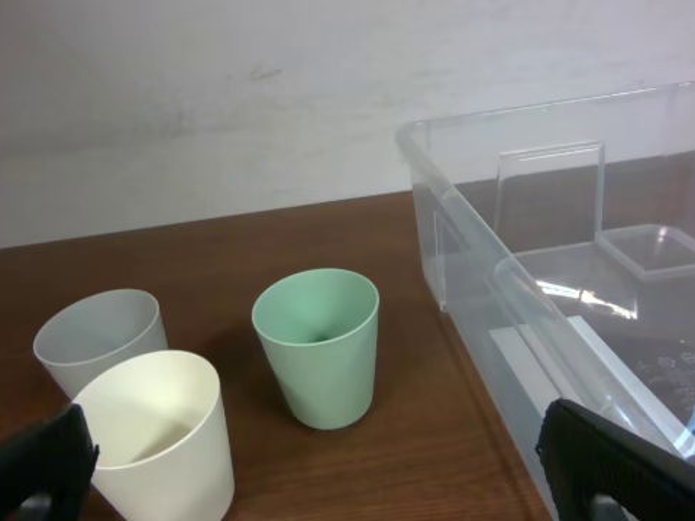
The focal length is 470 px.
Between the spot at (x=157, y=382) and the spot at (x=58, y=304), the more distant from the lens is the spot at (x=58, y=304).
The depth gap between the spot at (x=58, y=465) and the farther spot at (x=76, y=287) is forty-three centimetres.
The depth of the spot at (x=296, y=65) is fifty-five centimetres.
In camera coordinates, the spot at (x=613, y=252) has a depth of forty-five centimetres.
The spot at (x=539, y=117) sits forty centimetres from the camera.
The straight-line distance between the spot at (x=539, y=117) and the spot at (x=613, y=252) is fifteen centimetres.
